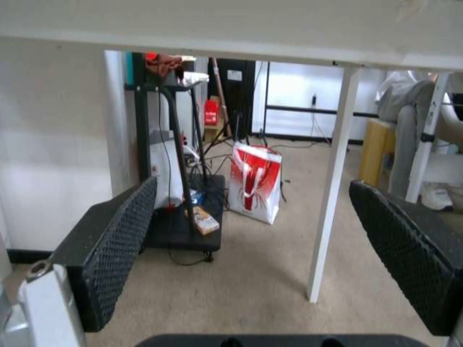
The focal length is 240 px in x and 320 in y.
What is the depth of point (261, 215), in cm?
137.4
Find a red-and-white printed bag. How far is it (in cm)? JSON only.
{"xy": [255, 188], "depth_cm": 132.7}
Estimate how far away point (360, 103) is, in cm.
291.5
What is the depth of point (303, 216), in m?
1.48
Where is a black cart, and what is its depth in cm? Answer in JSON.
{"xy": [169, 233], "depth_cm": 109.1}
